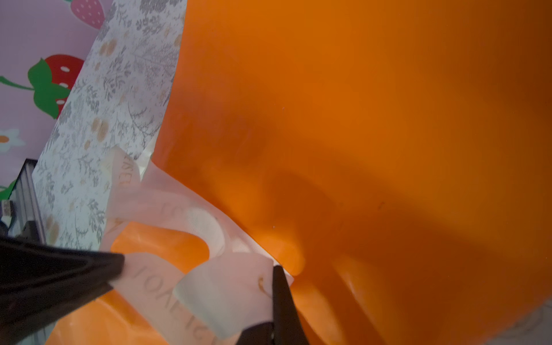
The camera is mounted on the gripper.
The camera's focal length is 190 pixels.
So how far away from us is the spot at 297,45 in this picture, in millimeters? 113
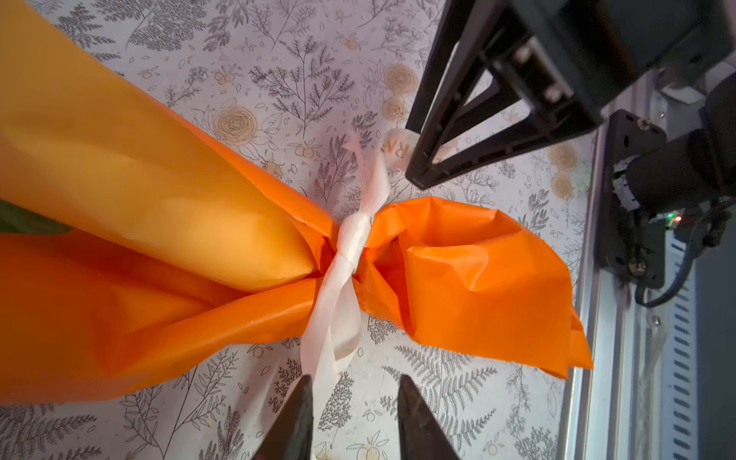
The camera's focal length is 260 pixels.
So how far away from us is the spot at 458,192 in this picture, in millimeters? 264
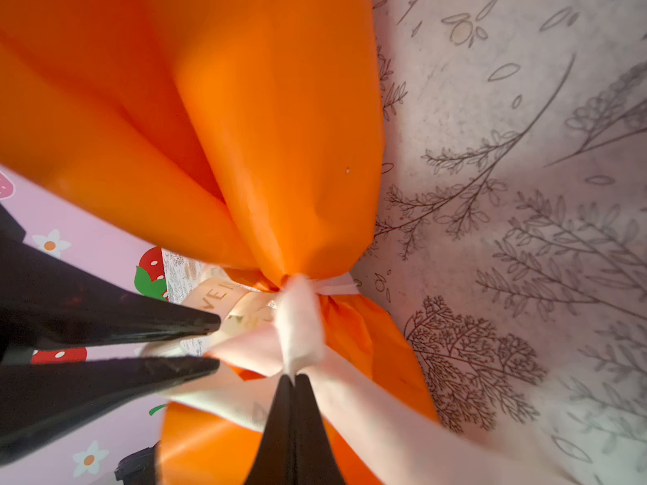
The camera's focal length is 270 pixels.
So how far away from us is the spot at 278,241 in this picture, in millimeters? 108
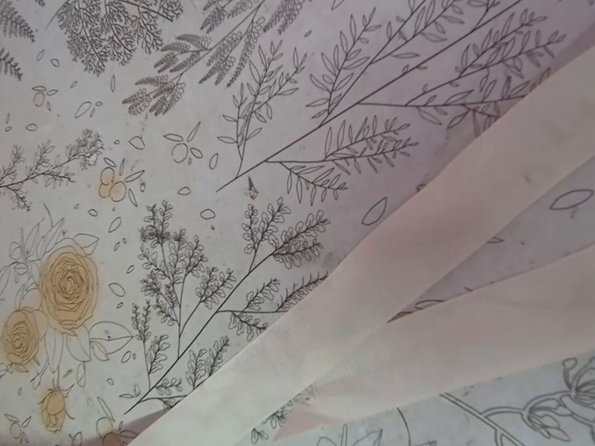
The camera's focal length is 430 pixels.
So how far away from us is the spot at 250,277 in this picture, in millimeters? 170
